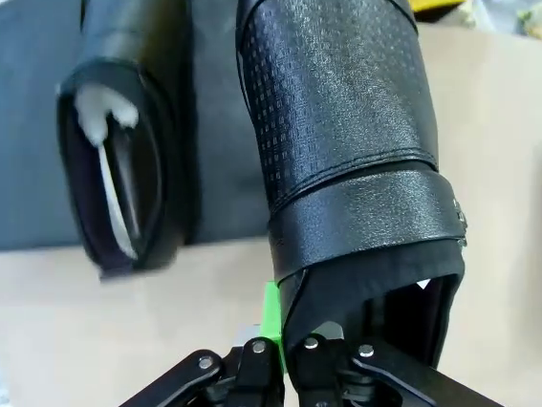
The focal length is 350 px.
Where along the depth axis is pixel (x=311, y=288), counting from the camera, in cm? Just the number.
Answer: 10.3
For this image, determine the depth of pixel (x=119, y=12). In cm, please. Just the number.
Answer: 17.4
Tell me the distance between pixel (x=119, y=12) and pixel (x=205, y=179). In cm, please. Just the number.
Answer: 14.0
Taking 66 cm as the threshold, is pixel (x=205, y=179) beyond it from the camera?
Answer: no
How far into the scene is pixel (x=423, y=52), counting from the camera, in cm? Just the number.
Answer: 34.0
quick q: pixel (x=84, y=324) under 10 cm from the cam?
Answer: no
